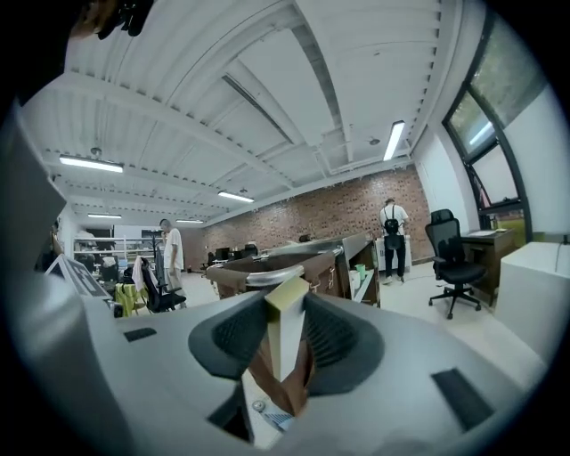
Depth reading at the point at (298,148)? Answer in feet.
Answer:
8.0 feet
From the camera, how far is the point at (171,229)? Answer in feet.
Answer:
6.7 feet
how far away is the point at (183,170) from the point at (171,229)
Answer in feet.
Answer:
4.4 feet
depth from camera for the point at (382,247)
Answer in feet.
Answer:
8.0 feet
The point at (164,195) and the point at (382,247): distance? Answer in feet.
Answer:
19.1 feet
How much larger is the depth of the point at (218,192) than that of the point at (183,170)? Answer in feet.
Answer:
2.4 feet
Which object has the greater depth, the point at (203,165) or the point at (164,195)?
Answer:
The point at (164,195)
